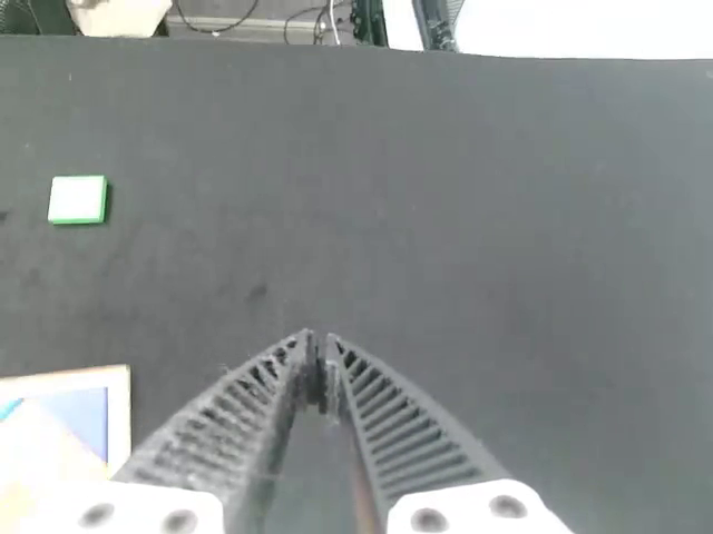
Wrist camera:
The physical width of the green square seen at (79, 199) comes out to 4 centimeters.
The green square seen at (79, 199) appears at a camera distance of 36 centimeters.
